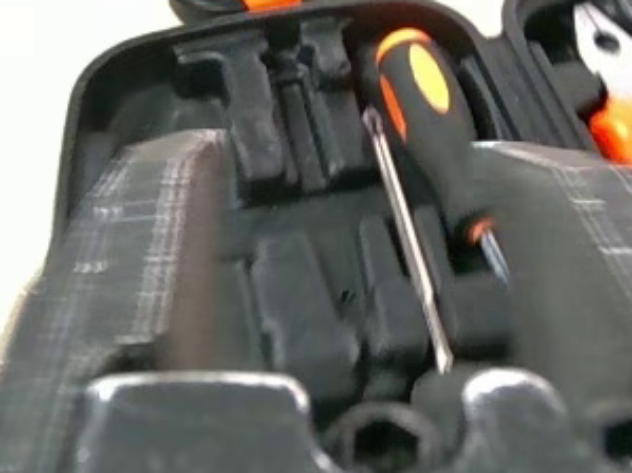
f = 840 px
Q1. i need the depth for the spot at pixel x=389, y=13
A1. Depth: 291 mm.

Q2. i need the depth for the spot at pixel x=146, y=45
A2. Depth: 284 mm.

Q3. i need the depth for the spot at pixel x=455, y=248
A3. Depth: 245 mm.

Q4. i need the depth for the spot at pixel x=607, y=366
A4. Depth: 75 mm.

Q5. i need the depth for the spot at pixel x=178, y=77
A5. Depth: 290 mm.

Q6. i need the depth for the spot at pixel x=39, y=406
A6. Depth: 70 mm.

